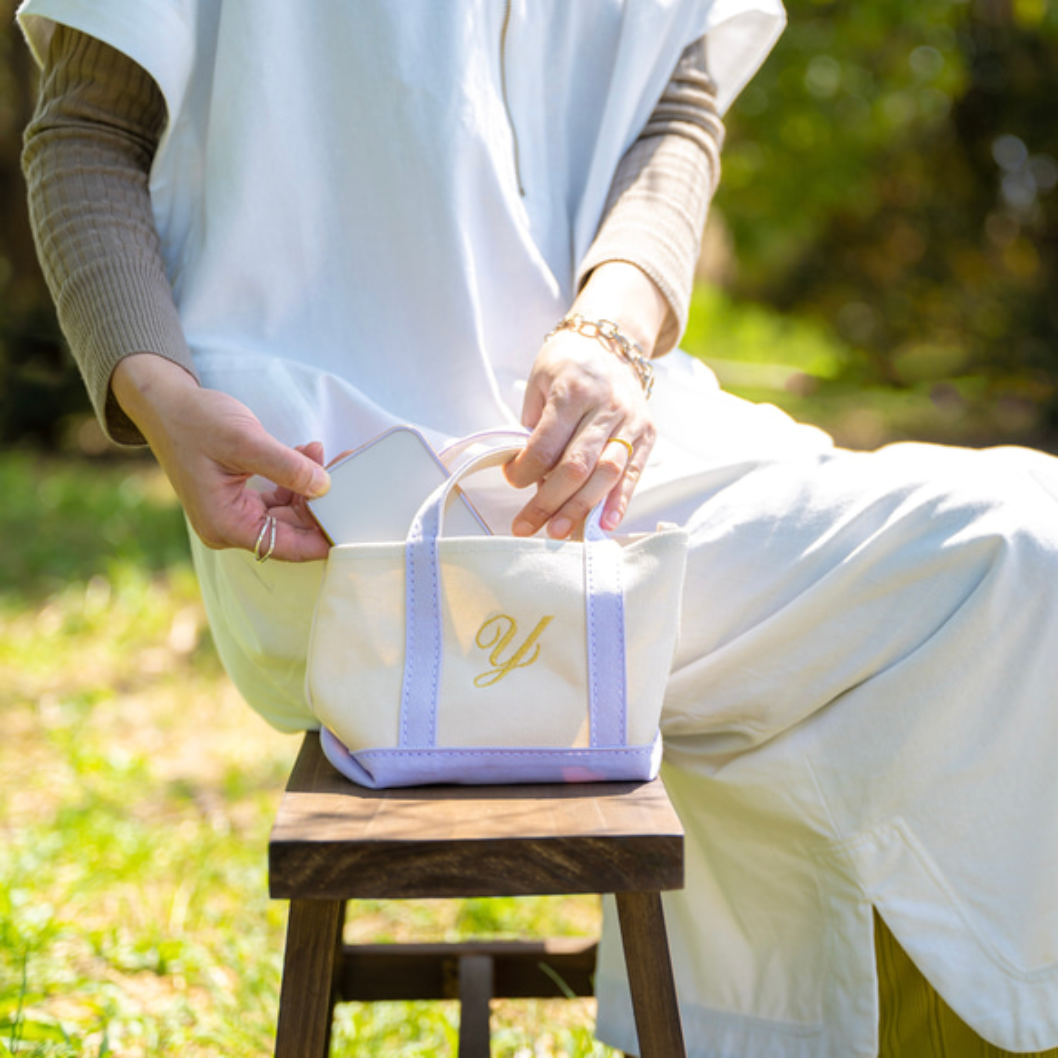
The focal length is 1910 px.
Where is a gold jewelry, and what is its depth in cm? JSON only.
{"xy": [612, 345], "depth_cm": 125.9}
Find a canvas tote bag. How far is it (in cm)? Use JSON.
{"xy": [496, 652], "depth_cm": 112.0}
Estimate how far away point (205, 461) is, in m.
1.183
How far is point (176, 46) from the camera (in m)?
1.258
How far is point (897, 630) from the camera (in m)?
1.200
